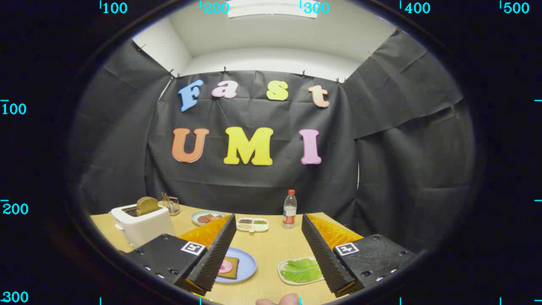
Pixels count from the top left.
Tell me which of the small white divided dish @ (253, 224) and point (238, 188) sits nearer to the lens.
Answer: small white divided dish @ (253, 224)
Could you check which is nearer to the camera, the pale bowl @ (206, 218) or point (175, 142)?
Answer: pale bowl @ (206, 218)
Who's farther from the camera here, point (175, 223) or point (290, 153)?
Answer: point (290, 153)
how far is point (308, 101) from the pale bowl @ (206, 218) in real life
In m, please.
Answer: 1.261
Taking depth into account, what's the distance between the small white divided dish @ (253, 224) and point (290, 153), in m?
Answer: 0.641
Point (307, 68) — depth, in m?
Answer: 1.134
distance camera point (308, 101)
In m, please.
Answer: 1.090
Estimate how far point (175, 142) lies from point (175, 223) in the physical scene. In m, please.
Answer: 0.747
